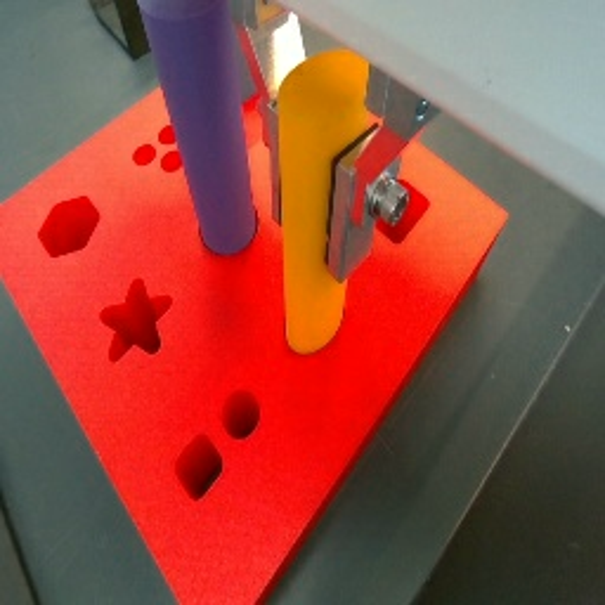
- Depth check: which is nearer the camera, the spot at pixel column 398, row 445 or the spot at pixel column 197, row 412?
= spot at pixel column 197, row 412
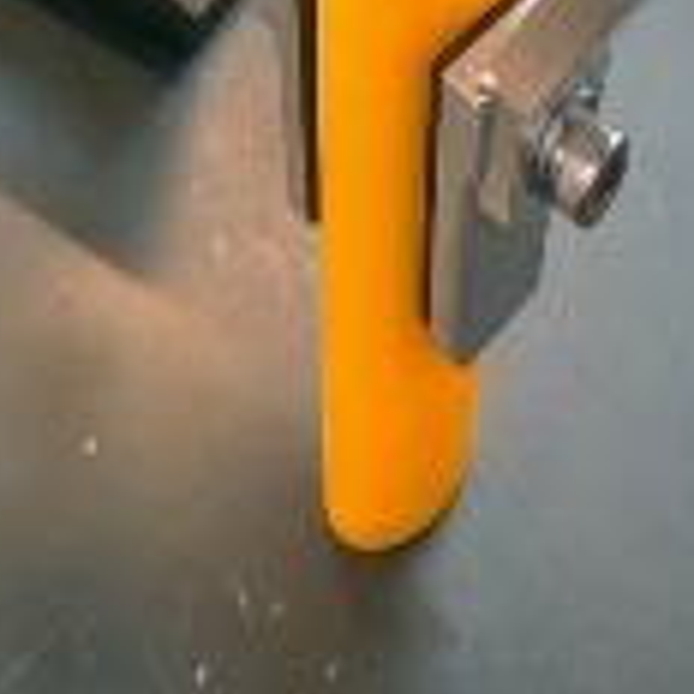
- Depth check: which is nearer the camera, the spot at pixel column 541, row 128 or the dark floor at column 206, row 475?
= spot at pixel column 541, row 128
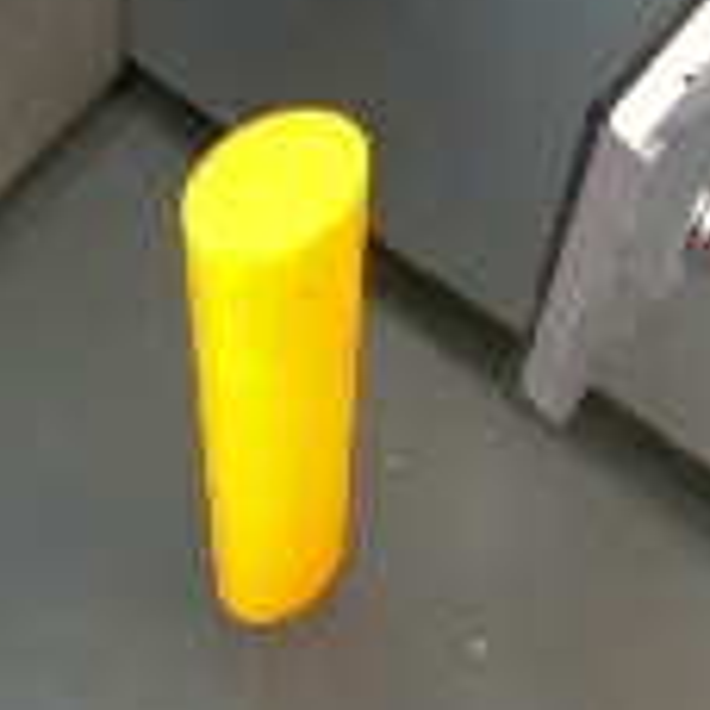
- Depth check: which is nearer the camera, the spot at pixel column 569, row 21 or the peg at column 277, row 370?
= peg at column 277, row 370
